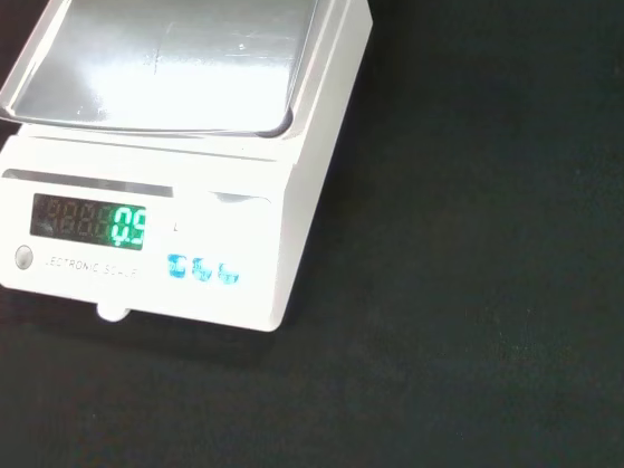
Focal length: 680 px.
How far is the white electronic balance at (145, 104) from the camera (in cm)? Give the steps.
True span ≈ 20.2 cm
Opposite edges: (15, 65), (329, 160)
Span in the image = √((329 - 15)² + (160 - 65)²) = 328 px
Depth = focal length · true span / span in the image = 680 · 20.2 / 328 = 41.9 cm
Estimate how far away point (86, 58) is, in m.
0.425
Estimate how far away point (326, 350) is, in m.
0.374
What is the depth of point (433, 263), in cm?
38.9
